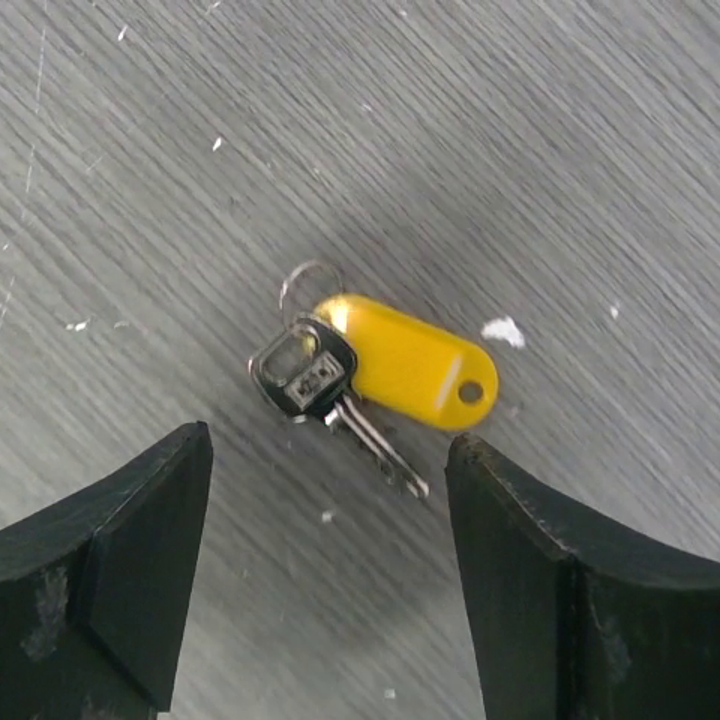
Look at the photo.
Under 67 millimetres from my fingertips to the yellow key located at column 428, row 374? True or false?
True
